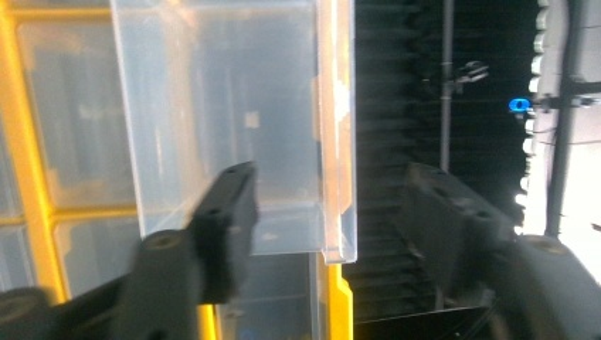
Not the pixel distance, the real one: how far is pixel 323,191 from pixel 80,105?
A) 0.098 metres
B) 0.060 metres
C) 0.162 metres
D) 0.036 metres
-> C)
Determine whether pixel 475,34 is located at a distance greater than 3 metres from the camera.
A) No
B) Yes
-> A)
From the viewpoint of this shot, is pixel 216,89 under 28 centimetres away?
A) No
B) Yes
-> B)
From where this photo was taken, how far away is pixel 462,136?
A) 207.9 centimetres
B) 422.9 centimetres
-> A)
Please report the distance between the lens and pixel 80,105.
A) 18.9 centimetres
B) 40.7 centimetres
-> A)
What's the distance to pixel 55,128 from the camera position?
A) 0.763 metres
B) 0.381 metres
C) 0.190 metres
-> C)
